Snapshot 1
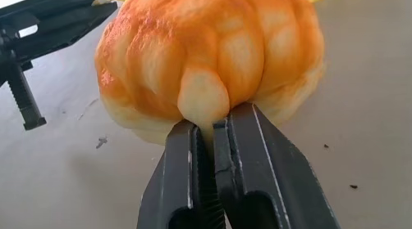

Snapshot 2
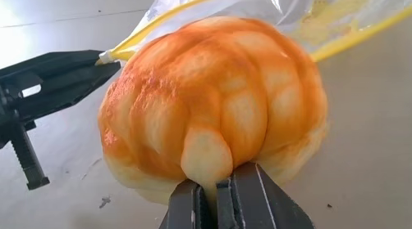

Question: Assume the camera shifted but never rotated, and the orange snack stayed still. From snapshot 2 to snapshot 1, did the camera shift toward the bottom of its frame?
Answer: Yes.

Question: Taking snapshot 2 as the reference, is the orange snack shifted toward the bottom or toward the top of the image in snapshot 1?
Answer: Toward the top.

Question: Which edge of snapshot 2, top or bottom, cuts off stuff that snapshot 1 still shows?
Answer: Bottom.

